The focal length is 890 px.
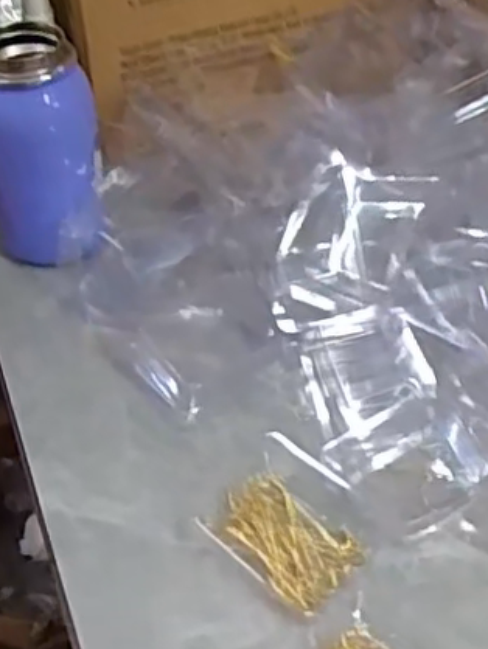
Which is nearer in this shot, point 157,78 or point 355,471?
point 355,471

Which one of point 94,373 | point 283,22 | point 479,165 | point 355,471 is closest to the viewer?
point 355,471

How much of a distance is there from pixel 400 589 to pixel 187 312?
0.711 feet

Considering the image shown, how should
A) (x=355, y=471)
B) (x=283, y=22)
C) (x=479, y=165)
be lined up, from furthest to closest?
(x=283, y=22)
(x=479, y=165)
(x=355, y=471)

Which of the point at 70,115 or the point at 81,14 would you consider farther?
the point at 81,14

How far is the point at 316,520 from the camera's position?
1.444 ft

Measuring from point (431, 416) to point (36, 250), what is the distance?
10.95 inches

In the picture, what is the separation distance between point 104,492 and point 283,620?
0.377 ft

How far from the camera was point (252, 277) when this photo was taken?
55.3 centimetres

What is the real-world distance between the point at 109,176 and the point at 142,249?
0.200 ft

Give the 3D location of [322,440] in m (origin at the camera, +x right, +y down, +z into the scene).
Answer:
(0.042, 0.062, 0.480)

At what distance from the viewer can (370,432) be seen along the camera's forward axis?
1.578ft

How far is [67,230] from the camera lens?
559 mm

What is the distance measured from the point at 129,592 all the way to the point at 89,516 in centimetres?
4.8

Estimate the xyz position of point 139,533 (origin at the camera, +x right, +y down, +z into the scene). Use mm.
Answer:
(-53, 105, 443)

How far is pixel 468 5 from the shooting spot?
0.63 m

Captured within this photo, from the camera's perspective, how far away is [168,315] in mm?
552

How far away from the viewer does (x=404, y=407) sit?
19.19 inches

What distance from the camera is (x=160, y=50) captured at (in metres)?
0.63

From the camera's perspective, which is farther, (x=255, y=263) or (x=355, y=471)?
(x=255, y=263)

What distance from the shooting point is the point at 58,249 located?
0.57 meters

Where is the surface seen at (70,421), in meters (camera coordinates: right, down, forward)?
(-0.098, 0.055, 0.496)

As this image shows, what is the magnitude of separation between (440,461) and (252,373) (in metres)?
0.12
